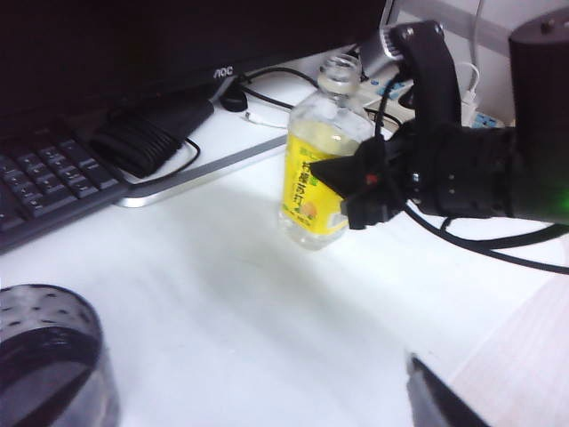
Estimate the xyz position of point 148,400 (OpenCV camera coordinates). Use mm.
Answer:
(-95, 123, 269)

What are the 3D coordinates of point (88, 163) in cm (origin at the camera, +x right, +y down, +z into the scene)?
(-19.2, -4.8, 38.2)

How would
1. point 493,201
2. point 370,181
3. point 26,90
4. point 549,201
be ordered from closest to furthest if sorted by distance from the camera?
point 549,201
point 493,201
point 370,181
point 26,90

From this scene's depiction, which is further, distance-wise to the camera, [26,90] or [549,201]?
[26,90]

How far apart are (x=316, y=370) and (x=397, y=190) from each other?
0.15 m

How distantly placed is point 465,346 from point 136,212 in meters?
0.32

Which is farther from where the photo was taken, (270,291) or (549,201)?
(270,291)

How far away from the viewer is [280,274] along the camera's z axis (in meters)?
0.36

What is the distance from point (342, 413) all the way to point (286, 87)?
1.553ft

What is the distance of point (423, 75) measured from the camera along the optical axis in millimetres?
247

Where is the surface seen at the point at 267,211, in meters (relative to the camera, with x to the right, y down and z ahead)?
(-0.026, -0.003, 0.417)

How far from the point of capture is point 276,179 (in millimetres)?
458

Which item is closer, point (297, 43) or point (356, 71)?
point (356, 71)

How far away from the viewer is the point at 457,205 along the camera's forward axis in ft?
0.81

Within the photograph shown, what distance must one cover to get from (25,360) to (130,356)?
2.61 inches

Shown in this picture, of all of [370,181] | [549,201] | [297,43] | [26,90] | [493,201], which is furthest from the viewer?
[297,43]

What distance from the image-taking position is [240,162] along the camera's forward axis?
45.8 cm

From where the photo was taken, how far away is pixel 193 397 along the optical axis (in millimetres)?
275

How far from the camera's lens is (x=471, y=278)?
39.8cm

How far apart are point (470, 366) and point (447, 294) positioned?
72 mm

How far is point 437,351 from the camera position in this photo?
0.33 meters

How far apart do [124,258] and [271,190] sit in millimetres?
166

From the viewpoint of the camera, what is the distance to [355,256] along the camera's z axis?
39.3cm
